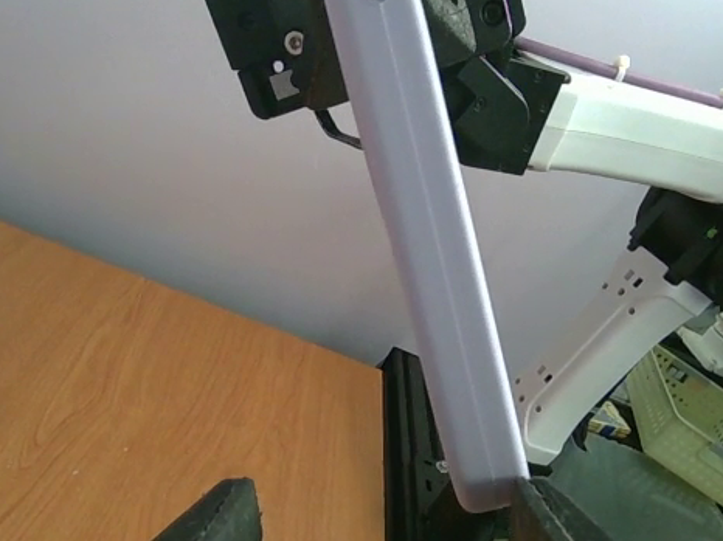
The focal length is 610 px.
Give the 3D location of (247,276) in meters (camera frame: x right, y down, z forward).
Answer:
(-0.151, 0.009, 0.813)

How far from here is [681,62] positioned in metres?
0.68

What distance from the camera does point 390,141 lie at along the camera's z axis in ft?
0.28

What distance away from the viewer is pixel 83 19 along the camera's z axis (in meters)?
0.68

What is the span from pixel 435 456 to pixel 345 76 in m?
0.65

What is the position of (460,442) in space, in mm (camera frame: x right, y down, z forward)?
(15, 26, 92)

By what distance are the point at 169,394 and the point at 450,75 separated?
0.45m

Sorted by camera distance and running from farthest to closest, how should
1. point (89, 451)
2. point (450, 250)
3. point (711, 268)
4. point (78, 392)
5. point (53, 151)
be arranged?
point (53, 151) → point (78, 392) → point (89, 451) → point (711, 268) → point (450, 250)

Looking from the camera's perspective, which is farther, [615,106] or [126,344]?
[126,344]

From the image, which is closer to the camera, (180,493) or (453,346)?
(453,346)

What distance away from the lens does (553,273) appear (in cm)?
80.5

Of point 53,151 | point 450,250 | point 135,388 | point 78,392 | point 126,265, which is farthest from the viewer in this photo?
point 126,265

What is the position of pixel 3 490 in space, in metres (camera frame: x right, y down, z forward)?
(-0.266, 0.164, 0.447)

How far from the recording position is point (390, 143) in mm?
85

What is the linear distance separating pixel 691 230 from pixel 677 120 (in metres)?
0.10

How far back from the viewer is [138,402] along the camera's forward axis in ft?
1.90

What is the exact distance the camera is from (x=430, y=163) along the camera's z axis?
84 millimetres

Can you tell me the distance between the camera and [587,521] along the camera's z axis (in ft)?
0.24

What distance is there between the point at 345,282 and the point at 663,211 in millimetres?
454

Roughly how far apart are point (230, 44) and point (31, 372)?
0.46 metres

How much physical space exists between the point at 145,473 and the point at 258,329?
0.28m

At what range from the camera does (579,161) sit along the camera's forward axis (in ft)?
1.12
